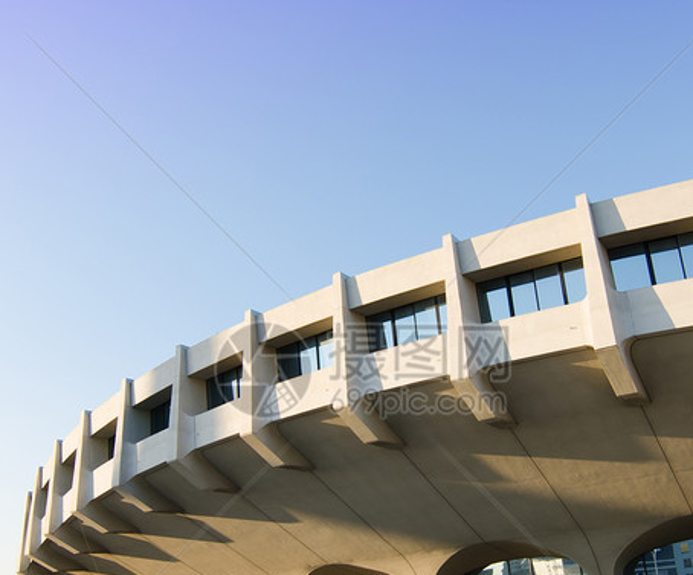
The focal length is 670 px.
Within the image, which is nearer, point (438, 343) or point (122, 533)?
point (438, 343)

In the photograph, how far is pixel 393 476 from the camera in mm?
18722

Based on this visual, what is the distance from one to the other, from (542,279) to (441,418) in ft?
14.0

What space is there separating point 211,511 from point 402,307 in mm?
9801

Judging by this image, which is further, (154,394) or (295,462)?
(154,394)

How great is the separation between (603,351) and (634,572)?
12.1 metres

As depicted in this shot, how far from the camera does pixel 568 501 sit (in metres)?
18.4

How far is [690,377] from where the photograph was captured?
1483 centimetres

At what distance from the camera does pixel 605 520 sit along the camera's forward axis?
1894 centimetres

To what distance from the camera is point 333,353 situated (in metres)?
17.8

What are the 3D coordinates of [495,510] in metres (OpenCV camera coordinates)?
(4.47, 6.72, 19.39)

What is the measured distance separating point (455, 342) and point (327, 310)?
14.0 ft

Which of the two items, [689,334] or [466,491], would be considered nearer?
[689,334]

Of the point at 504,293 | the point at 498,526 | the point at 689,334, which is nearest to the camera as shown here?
the point at 689,334

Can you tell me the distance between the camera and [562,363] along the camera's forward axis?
15004 mm

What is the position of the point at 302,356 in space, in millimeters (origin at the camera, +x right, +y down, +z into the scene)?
(-1248, 2057, 19340)

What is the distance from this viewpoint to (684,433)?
15917 millimetres

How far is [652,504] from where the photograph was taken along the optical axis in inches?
706

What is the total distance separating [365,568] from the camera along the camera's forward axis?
922 inches

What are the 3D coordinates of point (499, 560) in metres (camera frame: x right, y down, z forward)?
(5.63, 10.06, 23.49)

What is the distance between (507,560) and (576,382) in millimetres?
11270

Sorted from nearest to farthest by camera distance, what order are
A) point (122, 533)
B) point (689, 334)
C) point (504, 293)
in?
point (689, 334), point (504, 293), point (122, 533)

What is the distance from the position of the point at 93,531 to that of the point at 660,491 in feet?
66.2
